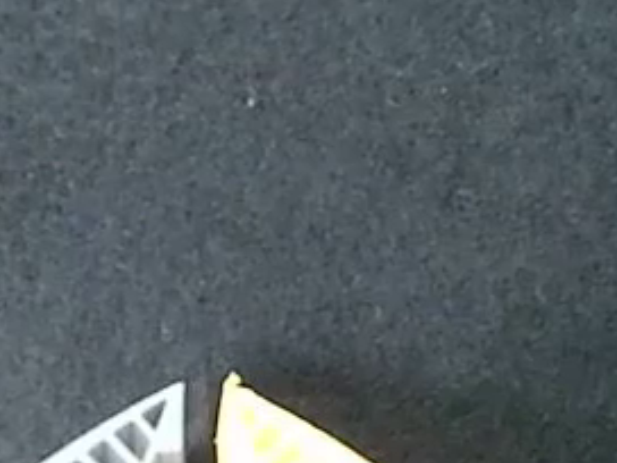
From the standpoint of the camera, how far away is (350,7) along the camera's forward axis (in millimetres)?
132

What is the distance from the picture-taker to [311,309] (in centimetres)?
13.0

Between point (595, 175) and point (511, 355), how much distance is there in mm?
25

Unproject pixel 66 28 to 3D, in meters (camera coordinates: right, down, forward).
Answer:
(-0.031, -0.026, 0.131)

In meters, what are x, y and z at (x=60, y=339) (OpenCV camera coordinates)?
(-0.032, 0.014, 0.129)

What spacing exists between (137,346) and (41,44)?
0.132 ft

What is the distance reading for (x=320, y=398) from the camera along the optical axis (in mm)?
130

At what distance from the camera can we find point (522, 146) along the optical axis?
13.3 centimetres

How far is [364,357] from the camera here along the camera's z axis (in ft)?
0.428

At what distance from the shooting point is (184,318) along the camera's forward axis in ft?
0.425

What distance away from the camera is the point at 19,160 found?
0.130 meters

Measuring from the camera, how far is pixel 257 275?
0.130 metres

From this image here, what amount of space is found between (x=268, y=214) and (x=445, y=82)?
0.092 feet

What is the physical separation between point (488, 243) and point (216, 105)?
0.127ft

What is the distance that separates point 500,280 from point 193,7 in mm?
52

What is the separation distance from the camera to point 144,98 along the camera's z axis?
13.1 centimetres

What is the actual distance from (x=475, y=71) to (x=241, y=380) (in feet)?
0.161

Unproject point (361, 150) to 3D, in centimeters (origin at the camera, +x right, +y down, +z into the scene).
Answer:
(0.7, -1.0, 13.2)
